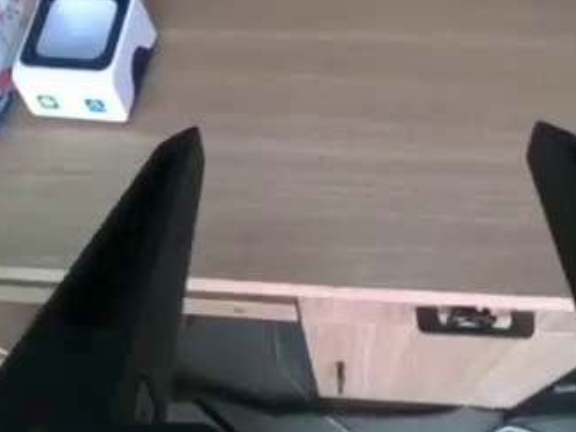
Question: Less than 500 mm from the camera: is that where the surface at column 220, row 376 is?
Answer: no

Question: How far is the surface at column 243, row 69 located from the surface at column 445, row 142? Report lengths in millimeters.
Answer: 196 mm

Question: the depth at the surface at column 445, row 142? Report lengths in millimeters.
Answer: 481 mm

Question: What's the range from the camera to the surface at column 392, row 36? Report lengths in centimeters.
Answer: 53.9 cm

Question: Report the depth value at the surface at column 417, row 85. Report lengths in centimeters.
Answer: 51.0 cm

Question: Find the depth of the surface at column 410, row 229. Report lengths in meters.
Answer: 0.448 m

